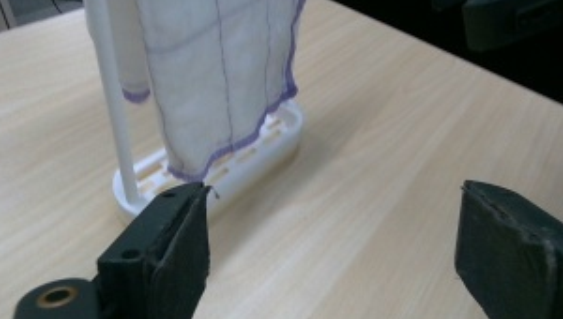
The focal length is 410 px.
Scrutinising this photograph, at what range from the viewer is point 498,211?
3.18 inches

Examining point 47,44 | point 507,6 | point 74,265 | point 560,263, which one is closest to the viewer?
point 560,263

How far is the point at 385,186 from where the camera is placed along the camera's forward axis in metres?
0.330

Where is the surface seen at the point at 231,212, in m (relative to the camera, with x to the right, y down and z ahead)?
(-0.035, 0.038, 0.292)

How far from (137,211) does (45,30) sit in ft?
0.928

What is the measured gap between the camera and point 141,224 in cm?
7.9

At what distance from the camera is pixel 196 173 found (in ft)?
0.794

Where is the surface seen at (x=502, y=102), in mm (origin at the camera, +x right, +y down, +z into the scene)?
(247, -64, 446)

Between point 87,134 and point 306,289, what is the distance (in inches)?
8.38

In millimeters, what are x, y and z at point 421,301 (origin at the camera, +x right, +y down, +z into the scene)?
(92, 93, 259)

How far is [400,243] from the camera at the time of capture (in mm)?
291

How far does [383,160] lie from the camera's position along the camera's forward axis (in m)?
0.352

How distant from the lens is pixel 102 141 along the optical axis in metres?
0.327

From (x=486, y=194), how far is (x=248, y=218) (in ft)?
0.713

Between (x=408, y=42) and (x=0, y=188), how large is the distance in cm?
45.7

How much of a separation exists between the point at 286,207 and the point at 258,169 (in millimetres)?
35

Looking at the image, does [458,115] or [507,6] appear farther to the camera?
[458,115]

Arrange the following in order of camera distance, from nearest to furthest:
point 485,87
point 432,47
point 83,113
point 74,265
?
point 74,265
point 83,113
point 485,87
point 432,47

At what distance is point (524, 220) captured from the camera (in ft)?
0.245

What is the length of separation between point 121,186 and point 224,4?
0.437 feet

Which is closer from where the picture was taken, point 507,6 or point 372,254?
point 507,6

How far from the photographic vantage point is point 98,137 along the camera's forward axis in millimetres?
330
